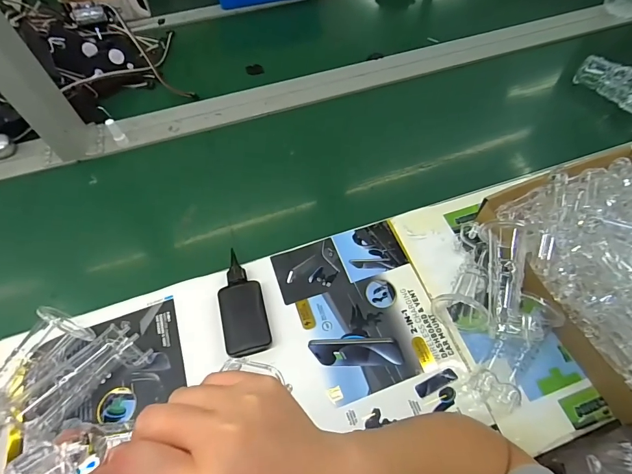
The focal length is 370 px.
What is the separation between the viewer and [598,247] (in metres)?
0.419

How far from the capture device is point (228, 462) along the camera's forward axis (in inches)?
6.55

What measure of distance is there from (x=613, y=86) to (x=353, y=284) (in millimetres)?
643

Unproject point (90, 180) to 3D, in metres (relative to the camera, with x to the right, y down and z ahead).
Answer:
(-0.385, -0.097, 0.641)

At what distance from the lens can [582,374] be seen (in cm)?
42.4

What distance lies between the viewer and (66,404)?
42.8 centimetres

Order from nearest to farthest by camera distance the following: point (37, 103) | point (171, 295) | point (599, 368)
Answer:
1. point (599, 368)
2. point (171, 295)
3. point (37, 103)

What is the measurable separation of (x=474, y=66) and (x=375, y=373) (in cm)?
67.1

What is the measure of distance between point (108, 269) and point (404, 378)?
565mm

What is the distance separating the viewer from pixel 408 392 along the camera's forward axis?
0.426 meters

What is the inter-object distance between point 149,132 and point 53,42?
0.864ft

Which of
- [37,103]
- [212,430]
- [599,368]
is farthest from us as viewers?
[37,103]

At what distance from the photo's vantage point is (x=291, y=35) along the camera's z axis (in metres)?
1.006

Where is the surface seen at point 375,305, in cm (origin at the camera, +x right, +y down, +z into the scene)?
(7.9, 9.1, 48.3)

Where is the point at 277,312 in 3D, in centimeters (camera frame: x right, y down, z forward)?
(-5.0, 9.9, 48.1)

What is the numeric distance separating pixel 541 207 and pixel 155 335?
1.804 feet

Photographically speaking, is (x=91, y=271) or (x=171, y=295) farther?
(x=91, y=271)

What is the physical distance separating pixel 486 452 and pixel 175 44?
98.4cm

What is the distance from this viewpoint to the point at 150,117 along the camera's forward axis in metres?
0.720

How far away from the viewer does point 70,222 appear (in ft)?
2.171

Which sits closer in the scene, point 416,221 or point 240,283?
point 240,283

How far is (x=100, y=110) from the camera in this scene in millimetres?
718

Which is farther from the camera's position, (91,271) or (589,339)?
(91,271)
